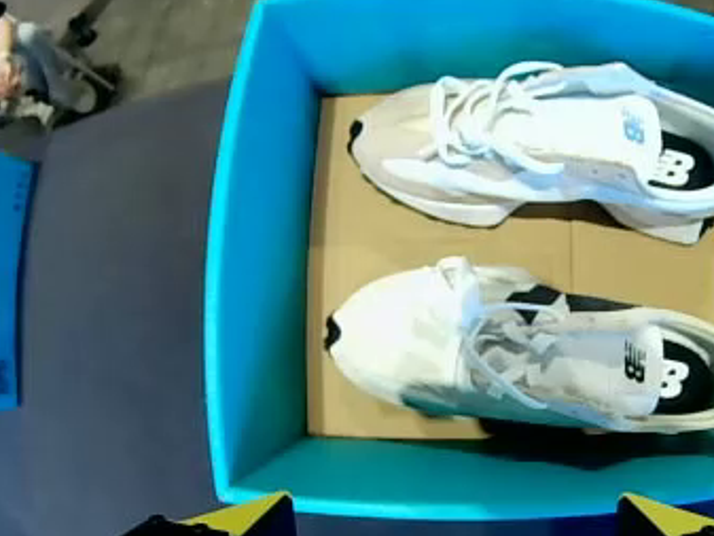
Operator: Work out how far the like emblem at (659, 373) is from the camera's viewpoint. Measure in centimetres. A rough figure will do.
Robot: Approx. 19 centimetres
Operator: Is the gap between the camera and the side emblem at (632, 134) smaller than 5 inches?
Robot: No
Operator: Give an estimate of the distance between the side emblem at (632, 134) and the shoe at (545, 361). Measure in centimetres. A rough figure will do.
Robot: Approx. 15 centimetres
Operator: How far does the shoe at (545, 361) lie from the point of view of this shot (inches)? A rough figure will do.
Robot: Approx. 9 inches
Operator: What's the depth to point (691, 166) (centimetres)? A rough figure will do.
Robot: Approx. 26 centimetres
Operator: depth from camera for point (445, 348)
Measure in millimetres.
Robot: Approx. 244 millimetres
